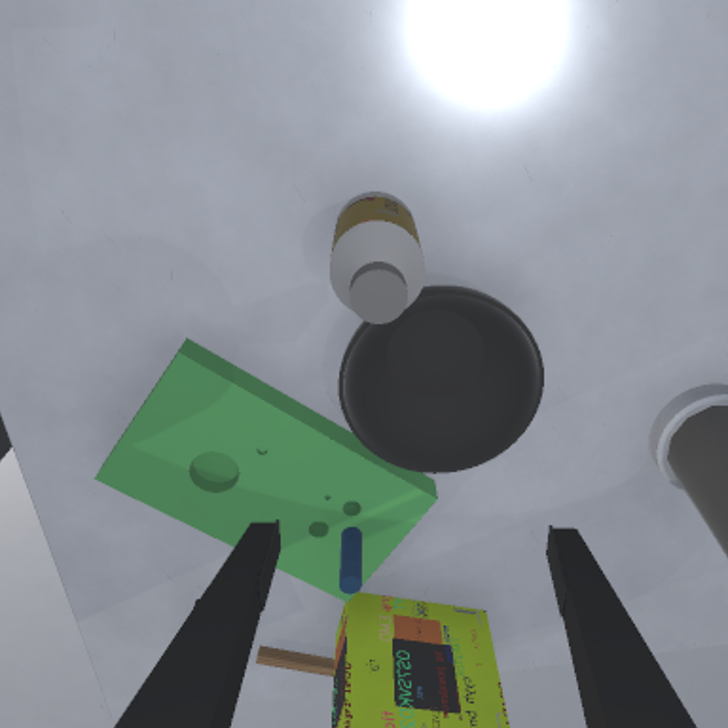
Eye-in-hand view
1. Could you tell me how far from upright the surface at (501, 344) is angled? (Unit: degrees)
~45°
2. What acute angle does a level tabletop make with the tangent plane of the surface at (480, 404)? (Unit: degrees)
~46°
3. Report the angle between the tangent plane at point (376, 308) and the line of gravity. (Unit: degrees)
~90°
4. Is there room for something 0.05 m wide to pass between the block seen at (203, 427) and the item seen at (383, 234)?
yep
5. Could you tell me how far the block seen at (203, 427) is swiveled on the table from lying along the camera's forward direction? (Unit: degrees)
~56°
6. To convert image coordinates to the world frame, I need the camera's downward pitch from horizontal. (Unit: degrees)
~64°
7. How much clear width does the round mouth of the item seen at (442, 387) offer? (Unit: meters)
~0.13 m
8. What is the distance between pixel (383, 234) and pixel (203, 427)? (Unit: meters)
~0.21 m
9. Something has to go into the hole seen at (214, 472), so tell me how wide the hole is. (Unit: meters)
~0.04 m
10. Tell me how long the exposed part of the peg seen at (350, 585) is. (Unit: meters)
~0.05 m
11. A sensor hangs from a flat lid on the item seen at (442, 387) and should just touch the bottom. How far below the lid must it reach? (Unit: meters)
~0.05 m
